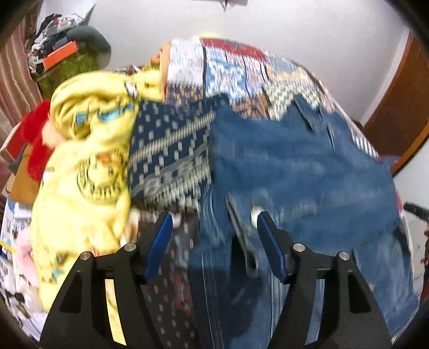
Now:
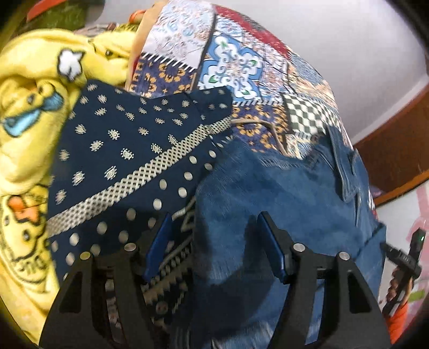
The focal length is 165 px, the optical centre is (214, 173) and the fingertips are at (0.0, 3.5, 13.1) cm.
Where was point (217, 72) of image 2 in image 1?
[215, 84]
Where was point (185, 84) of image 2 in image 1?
[197, 96]
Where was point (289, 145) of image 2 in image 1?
[271, 115]
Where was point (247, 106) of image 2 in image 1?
[239, 100]
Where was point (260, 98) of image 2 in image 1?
[247, 93]
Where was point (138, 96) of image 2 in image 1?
[172, 106]
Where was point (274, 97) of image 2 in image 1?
[257, 90]
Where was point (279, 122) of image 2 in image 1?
[262, 104]
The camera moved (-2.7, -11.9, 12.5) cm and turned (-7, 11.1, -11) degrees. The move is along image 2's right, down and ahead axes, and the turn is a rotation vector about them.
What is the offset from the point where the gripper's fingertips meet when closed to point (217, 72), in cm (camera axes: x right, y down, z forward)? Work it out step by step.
Same point in image 1: (215, 84)
Lens distortion: too large to triangulate
Depth ≈ 24.9 cm
Right of the camera ≈ 0.4 cm
Down from the camera ≈ -17.4 cm
From the fingertips = (right, down, depth) − fingertips = (0.4, -17.4, 24.9) − (0.0, 3.5, 13.1) = (0.4, -20.9, 11.8) cm
Is that point where the fingertips would close? no
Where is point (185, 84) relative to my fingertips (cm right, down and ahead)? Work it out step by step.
Same point in image 1: (197, 96)
Lens distortion: too large to triangulate
Depth ≈ 22.8 cm
Right of the camera ≈ -4.6 cm
Down from the camera ≈ -13.7 cm
From the fingertips = (right, down, depth) − fingertips = (-4.6, -13.7, 22.8) − (0.0, 3.5, 13.1) = (-4.6, -17.2, 9.7) cm
Is that point where the fingertips would close? no
